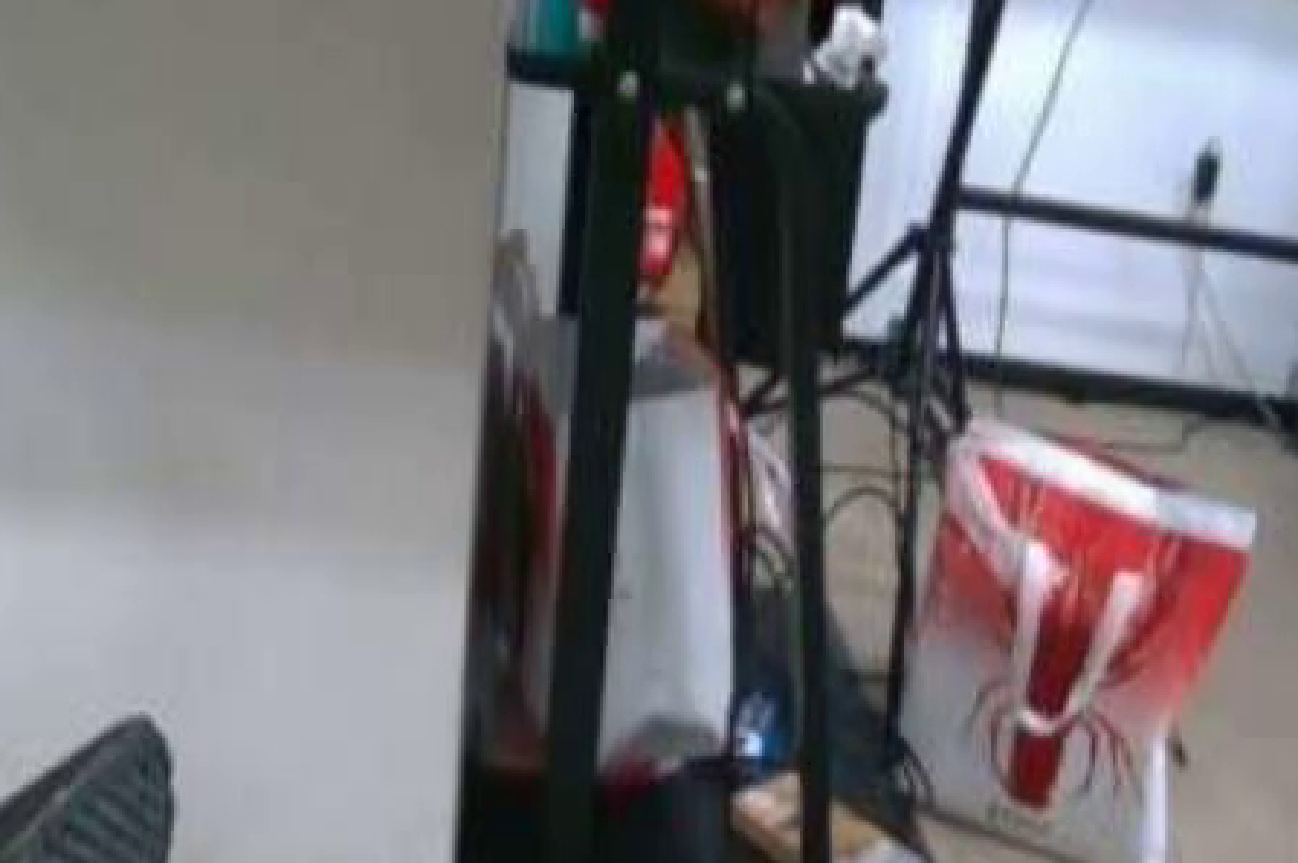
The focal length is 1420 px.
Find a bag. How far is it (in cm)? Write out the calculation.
Position in the image: (1085, 580)
Endpoints: (920, 616), (1189, 686)
Apparent span = sqrt((1189 - 920)**2 + (686 - 616)**2) = 278 px
Real span ~ 26.0 cm
Depth = focal length * real span / apparent span = 1420 * 26.0 / 278 = 132.8 cm
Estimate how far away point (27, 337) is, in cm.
83.1
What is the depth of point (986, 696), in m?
1.410
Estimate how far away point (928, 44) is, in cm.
283.5
